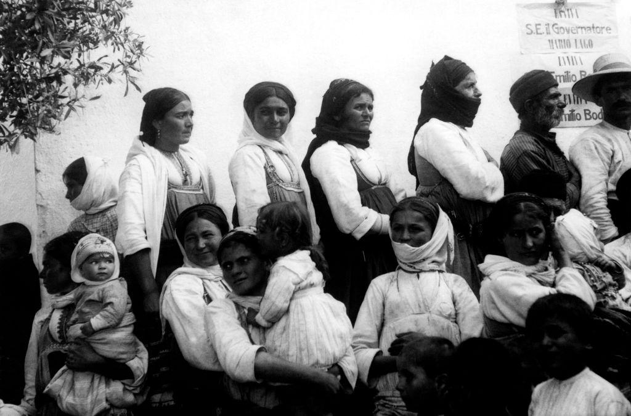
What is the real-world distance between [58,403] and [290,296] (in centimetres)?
152

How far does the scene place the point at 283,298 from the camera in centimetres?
425

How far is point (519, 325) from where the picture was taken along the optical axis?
173 inches

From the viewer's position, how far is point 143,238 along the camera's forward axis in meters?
5.21

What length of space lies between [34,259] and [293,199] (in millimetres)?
2000

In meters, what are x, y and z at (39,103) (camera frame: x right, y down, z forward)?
(-1.69, -0.64, 5.28)

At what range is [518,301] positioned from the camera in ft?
14.4

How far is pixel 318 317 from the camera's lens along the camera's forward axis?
14.1 feet

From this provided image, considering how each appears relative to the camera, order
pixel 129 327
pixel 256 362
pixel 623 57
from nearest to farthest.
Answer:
pixel 256 362 → pixel 129 327 → pixel 623 57

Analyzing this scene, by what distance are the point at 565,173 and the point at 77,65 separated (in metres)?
3.54

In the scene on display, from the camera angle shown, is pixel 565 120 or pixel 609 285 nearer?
pixel 609 285

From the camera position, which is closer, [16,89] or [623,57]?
[16,89]

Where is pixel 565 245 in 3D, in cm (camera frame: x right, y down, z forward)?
(151, 23, 522)

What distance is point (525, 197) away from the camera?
4.79m

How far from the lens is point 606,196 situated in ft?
19.4

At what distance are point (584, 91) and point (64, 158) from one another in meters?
3.96

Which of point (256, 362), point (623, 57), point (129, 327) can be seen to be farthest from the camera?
point (623, 57)

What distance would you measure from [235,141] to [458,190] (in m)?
2.00

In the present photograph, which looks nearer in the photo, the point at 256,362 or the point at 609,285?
the point at 256,362

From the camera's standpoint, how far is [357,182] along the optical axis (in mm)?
5527

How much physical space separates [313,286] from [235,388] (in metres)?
0.65

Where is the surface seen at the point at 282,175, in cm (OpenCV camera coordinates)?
(-21, -21, 559)

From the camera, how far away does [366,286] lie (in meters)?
5.35
